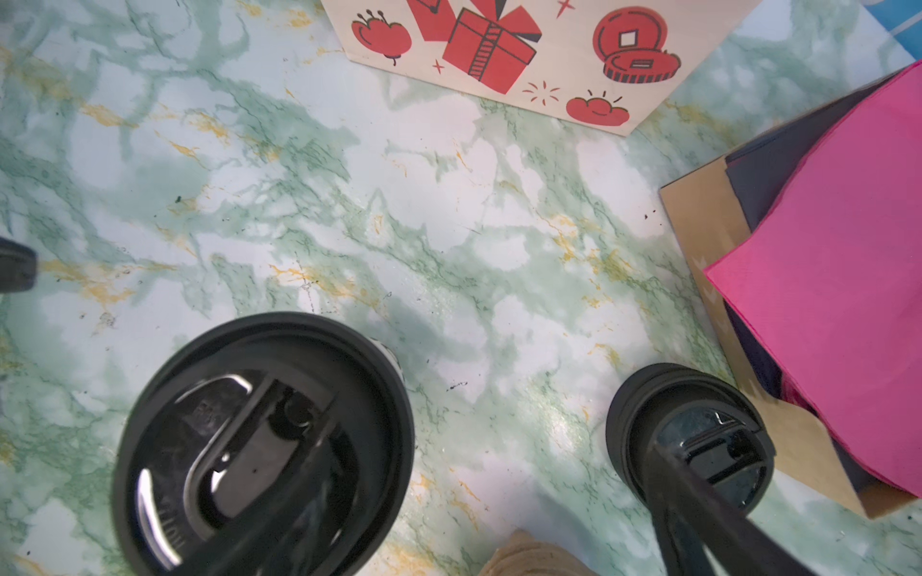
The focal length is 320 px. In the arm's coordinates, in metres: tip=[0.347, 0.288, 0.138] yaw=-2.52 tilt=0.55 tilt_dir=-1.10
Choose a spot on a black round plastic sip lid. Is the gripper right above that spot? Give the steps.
Black round plastic sip lid: at (280, 389)
Going straight down, the gripper lands at: (465, 373)
Offset right in the image ~ -0.061 m
Offset up in the image ~ 0.019 m (as if seen from straight overhead; perspective puts the point's pixel below the landing spot)
Image right, in the arm's axes = (cos(yaw), sin(yaw)) = (cos(-2.52), sin(-2.52)) = (-0.813, -0.582)
Image up, in the arm's axes = (-sin(yaw), cos(yaw)) = (0.582, -0.813)
Move = offset right * image right + offset up * image up = -0.061 * (-0.813, -0.582) + 0.019 * (0.582, -0.813) = (0.061, 0.020) m
Target = tip + move = (0.347, 0.288) + (0.061, 0.020) = (0.408, 0.308) m
Length of the move = sqrt(0.061**2 + 0.020**2) = 0.064 m
Lined up (within 0.02 m)? 0.064 >= 0.02, so no
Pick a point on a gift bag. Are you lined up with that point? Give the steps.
Gift bag: at (587, 63)
Going straight down, the gripper lands at: (465, 373)
Offset right in the image ~ 0.064 m
Offset up in the image ~ 0.170 m
Image right, in the arm's axes = (cos(yaw), sin(yaw)) = (cos(-2.52), sin(-2.52)) = (-0.813, -0.582)
Image up, in the arm's axes = (-sin(yaw), cos(yaw)) = (0.582, -0.813)
Move = offset right * image right + offset up * image up = 0.064 * (-0.813, -0.582) + 0.170 * (0.582, -0.813) = (0.047, -0.175) m
Target = tip + move = (0.347, 0.288) + (0.047, -0.175) = (0.394, 0.113) m
Length of the move = sqrt(0.047**2 + (-0.175)**2) = 0.181 m
Lined up (within 0.02 m)? 0.181 >= 0.02, so no
